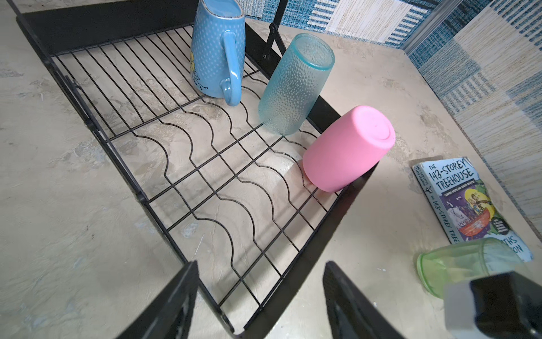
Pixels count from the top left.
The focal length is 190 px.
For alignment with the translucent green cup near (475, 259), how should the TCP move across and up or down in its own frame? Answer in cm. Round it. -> 27cm right, 12cm down
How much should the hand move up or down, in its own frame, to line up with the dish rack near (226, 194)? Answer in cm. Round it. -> 6cm down
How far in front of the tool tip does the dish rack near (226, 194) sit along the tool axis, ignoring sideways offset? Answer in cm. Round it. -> About 15cm
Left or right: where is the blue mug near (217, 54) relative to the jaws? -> Left
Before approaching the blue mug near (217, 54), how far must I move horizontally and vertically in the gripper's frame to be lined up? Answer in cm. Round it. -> 6cm left, 10cm up
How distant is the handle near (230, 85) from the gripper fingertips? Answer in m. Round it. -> About 0.23m
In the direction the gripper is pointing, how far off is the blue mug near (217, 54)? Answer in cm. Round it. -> About 22cm
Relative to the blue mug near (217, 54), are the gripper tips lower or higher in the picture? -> Lower
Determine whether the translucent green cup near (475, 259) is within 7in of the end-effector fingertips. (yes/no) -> No
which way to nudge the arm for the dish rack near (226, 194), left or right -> Left
